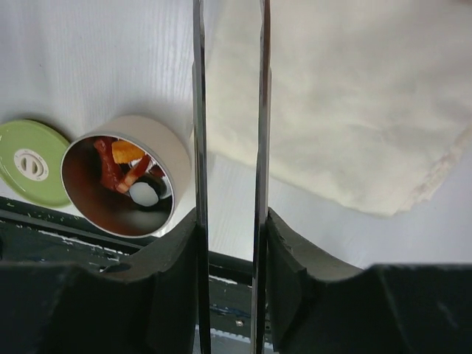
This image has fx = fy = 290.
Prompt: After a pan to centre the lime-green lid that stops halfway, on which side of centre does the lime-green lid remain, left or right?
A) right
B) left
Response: B

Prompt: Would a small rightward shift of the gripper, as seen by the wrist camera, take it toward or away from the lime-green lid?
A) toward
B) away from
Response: B

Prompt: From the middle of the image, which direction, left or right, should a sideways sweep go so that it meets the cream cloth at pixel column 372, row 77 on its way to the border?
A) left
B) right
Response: B

